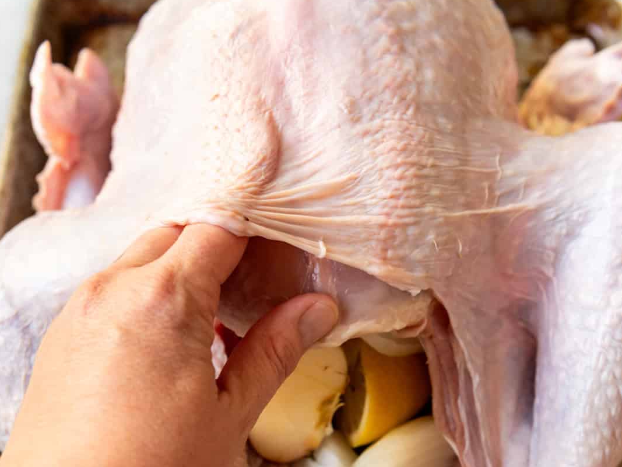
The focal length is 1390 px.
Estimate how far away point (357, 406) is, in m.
0.585
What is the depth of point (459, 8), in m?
0.565
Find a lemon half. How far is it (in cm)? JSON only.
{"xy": [380, 391], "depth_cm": 57.5}
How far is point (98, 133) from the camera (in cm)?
69.7
